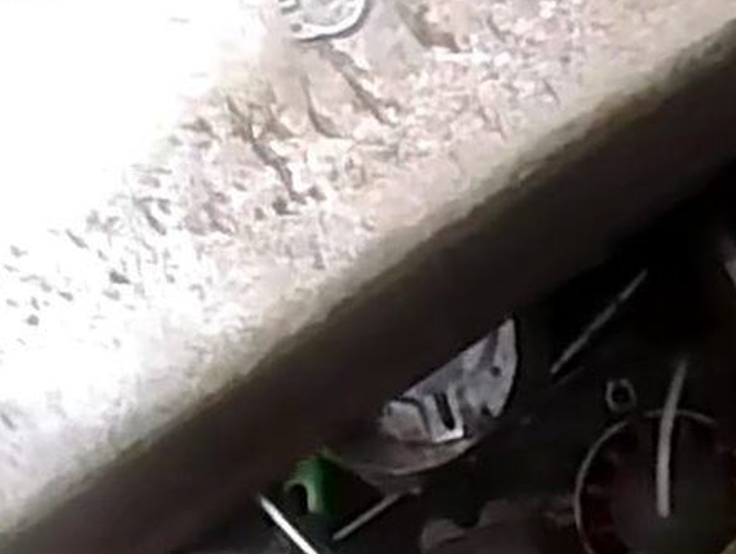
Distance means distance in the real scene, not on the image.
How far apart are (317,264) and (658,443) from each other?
419 millimetres

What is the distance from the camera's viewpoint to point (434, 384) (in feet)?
2.068

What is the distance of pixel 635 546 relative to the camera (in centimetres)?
61.0

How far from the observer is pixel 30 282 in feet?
0.766

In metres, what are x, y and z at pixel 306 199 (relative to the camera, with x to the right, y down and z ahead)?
(-0.011, -0.013, 0.229)

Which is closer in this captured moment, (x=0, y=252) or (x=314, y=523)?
(x=0, y=252)

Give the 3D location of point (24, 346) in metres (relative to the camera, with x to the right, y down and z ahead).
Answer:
(-0.060, 0.012, 0.234)

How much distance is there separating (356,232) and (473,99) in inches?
1.21

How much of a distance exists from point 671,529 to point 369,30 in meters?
0.437

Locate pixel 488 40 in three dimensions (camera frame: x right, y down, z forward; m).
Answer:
(0.021, -0.041, 0.228)

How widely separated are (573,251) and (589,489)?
1.106ft

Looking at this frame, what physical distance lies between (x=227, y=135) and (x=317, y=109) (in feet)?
0.054

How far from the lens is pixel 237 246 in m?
0.228

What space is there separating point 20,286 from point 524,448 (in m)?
0.445

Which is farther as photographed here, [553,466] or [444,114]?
[553,466]

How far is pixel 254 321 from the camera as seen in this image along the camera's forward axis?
226mm

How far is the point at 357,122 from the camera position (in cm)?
23.0

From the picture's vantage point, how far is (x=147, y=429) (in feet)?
0.744

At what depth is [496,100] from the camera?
0.226 meters

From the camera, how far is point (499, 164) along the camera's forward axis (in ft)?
0.738

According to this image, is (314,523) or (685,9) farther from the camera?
(314,523)
